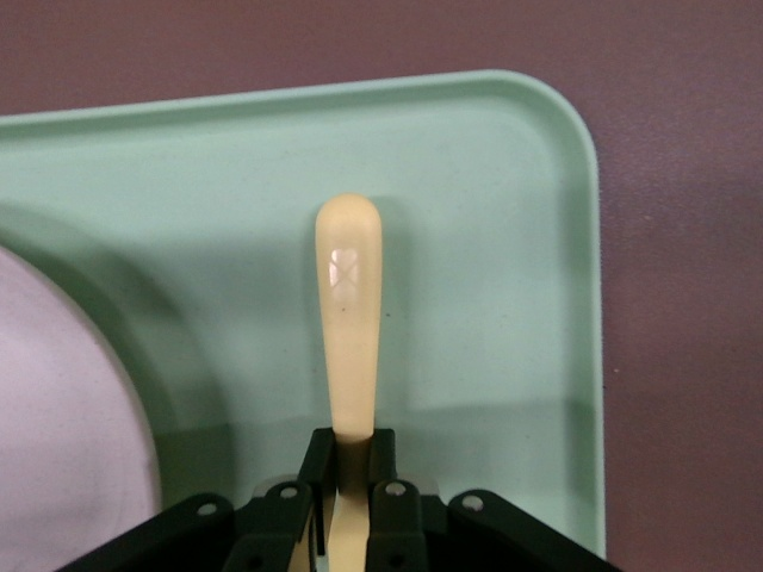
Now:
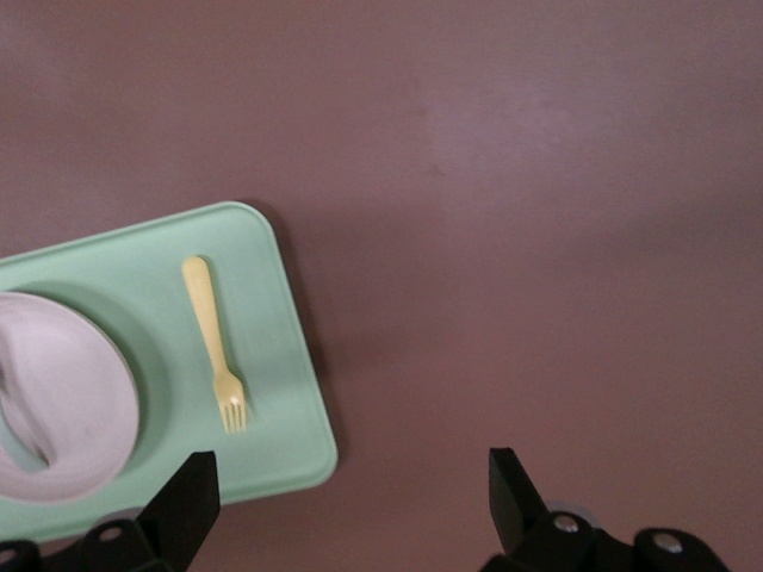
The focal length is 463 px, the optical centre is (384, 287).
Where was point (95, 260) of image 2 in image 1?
[126, 167]
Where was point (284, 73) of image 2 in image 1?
out of view
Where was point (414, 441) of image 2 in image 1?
out of view
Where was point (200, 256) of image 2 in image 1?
[376, 201]
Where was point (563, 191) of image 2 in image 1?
out of view
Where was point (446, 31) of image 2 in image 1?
out of view
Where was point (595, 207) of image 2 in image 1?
out of view
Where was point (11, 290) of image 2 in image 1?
out of view
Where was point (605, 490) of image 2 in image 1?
out of view
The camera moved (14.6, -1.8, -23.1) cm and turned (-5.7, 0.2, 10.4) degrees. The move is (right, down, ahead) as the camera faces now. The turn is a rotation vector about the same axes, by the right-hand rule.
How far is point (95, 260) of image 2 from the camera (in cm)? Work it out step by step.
In image 1: (126, 167)
Lens distortion: small
Corrected for the turn = (126, 167) rotated by (5.7, -0.2, -10.4) degrees = (95, 167)
Shift in y = 167 − 260 = -93 px
Pixels from centre = 167 − 287 = -120 px
Depth = (focal length × move down − pixels from centre × move ahead) / shift = (463 × (-1.8) − (-120) × (-23.1)) / (-93) = (-833.4 − 2772) / (-93) = -3605.4 / (-93) = 38.8 cm
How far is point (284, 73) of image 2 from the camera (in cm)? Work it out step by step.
In image 1: out of view, so can't triangulate
Estimated depth ≈ 35.6 cm
